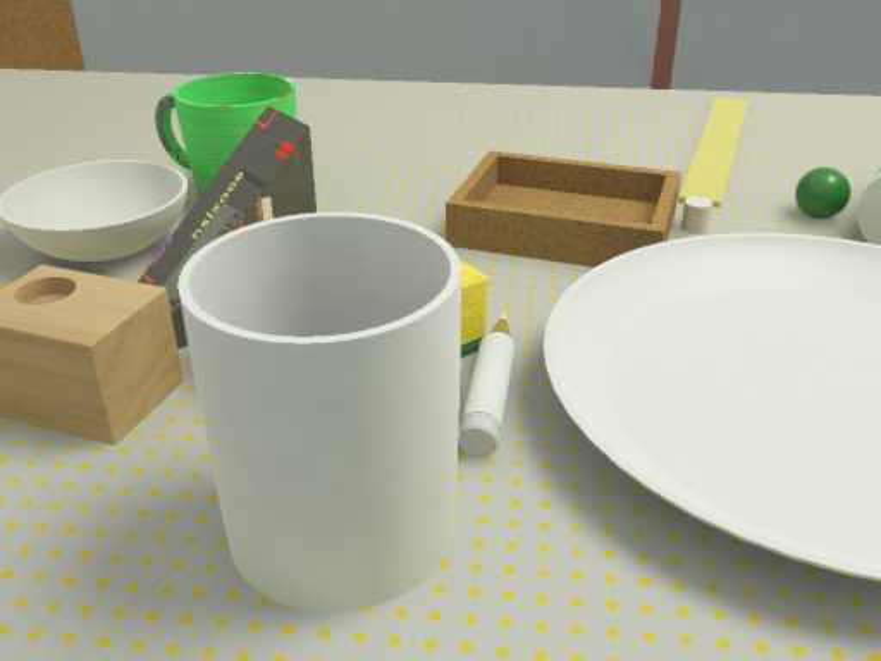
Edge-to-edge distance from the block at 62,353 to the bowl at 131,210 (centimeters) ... 7.1
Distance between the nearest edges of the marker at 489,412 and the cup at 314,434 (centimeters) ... 1.7
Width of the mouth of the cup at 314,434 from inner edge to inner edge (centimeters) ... 7.9
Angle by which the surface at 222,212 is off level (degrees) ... 42
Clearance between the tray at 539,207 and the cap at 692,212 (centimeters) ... 0.6
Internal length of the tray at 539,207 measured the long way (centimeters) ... 10.9
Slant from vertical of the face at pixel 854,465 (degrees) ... 90
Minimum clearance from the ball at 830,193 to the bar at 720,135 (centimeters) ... 4.4
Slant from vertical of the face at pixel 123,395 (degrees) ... 0
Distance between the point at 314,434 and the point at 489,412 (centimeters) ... 12.1
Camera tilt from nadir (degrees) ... 59
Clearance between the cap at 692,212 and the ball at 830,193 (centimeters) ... 5.9
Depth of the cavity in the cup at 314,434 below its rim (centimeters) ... 10.4
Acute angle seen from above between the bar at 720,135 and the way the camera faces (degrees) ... 21
